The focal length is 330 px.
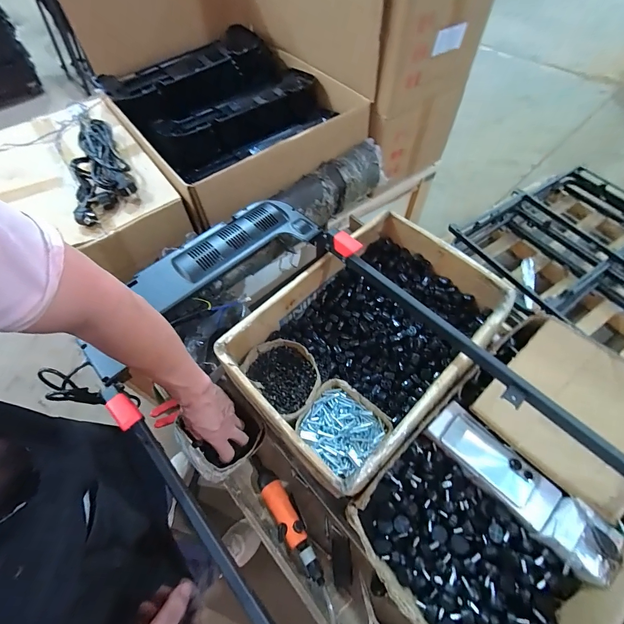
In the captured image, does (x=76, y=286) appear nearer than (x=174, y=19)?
Yes

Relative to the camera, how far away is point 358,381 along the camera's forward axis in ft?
2.35

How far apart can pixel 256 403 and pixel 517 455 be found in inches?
18.95

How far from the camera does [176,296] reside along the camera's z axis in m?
0.62

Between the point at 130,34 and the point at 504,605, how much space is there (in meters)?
1.47

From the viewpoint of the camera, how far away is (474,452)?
636 millimetres

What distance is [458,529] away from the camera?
0.58 m

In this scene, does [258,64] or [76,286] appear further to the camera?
[258,64]

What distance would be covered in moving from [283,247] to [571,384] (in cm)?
65.4

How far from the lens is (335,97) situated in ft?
3.23

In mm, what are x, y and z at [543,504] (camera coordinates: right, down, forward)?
(396, 329, 566)

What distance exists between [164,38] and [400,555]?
1.33 m

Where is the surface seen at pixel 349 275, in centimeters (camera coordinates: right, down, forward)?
(9.1, -8.8, 80.5)

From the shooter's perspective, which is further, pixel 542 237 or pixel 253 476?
pixel 542 237

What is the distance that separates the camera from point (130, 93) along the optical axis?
87.1 cm

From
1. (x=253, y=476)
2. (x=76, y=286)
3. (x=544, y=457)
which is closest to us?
(x=76, y=286)

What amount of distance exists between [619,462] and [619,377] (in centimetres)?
20.6

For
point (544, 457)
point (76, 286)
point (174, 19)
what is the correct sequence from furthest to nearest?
1. point (174, 19)
2. point (544, 457)
3. point (76, 286)

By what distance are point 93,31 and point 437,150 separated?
3.389 feet

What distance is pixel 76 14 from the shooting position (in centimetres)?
83.2

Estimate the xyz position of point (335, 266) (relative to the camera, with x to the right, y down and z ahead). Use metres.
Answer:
(0.053, -0.103, 0.746)

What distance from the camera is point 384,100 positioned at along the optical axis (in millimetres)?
854

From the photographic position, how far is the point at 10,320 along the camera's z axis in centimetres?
29.4
